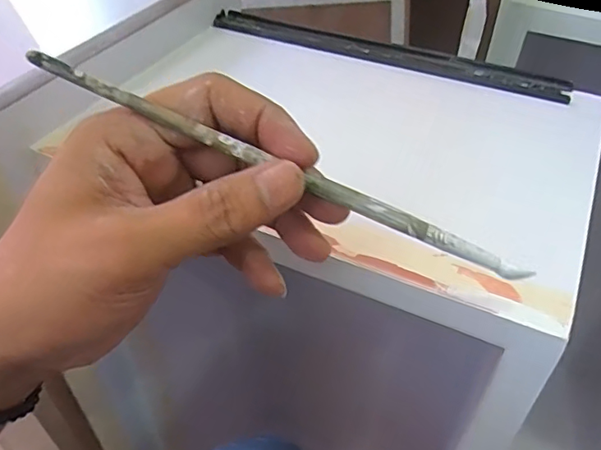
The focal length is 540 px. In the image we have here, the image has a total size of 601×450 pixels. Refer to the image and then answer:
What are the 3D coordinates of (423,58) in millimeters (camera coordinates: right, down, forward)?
(93, -126, 410)

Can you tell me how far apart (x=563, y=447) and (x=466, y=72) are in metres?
0.805

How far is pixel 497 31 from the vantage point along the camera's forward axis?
0.458 m

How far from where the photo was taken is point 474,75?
0.388m

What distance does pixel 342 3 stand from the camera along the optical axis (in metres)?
0.770

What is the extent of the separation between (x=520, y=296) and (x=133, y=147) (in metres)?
0.178

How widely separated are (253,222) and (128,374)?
353 millimetres

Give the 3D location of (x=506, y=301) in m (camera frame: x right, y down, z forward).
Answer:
(0.093, 0.034, 0.242)

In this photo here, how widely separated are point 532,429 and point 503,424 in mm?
809

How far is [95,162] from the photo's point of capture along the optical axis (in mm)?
189

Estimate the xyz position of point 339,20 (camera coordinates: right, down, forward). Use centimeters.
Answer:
(5.7, -29.8, 78.4)

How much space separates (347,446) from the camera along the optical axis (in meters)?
0.747

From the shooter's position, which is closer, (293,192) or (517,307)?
(293,192)

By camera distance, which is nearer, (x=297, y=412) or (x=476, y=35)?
(x=476, y=35)

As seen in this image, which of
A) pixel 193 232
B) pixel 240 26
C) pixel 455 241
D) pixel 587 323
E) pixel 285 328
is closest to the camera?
pixel 193 232

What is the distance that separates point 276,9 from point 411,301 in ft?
2.071

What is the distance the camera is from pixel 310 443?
2.457 feet

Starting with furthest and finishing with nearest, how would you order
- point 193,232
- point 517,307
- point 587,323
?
point 587,323 > point 517,307 > point 193,232

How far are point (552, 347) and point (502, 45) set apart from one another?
0.315 m

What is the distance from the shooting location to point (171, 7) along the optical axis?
414 mm

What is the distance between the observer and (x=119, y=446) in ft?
1.742

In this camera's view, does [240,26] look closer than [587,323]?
Yes

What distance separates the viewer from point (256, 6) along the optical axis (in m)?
0.781
